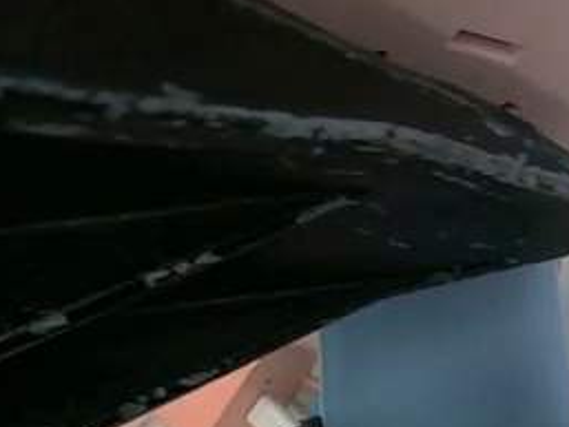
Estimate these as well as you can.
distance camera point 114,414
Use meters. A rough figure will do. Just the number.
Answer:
0.10
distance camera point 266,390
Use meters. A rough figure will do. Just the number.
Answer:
0.24
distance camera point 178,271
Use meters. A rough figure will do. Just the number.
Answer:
0.08
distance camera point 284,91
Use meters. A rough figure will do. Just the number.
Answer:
0.07
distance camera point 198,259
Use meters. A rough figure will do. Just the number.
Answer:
0.08
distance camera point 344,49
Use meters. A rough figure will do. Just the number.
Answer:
0.08
